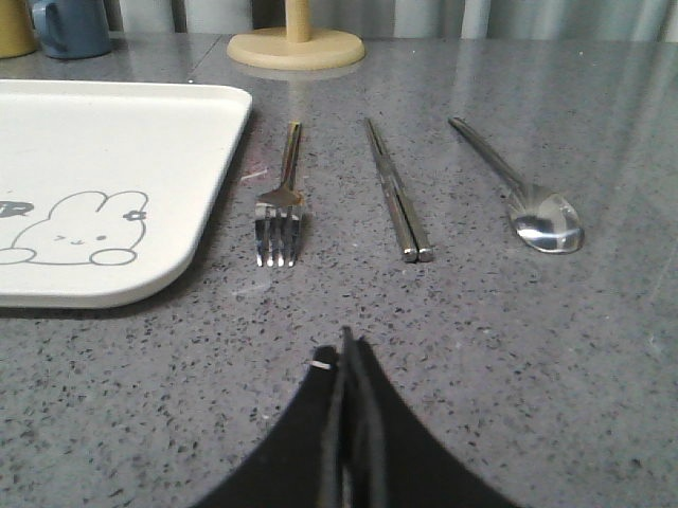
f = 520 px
If you subtract the horizontal image position of the fork handle seen at (x=290, y=153) from that of the slim silver utensil seen at (x=545, y=219), measured from the left edge, is the result positive?
Answer:
yes
If the image's left-right axis were reversed, which side of the fork handle seen at (x=290, y=153) would the slim silver utensil seen at (x=545, y=219) be on: right or left?
Answer:
left
